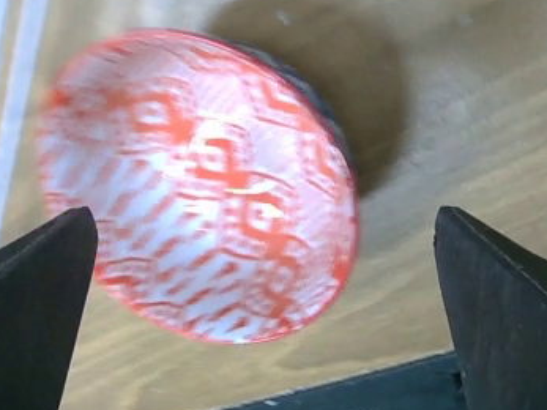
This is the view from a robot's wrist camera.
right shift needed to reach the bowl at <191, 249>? Nope.
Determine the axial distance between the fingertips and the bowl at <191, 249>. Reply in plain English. Along the tool axis, the bowl at <191, 249> sits beyond the tool tip by 0.041 metres.
